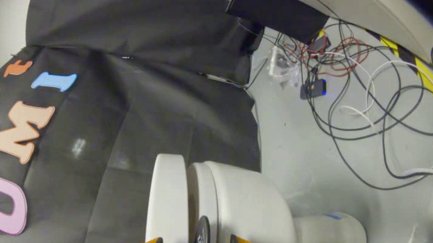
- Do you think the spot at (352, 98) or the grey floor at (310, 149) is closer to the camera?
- the spot at (352, 98)
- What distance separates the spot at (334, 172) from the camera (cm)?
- 44.8 cm
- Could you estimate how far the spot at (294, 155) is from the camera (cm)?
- 65.7 cm
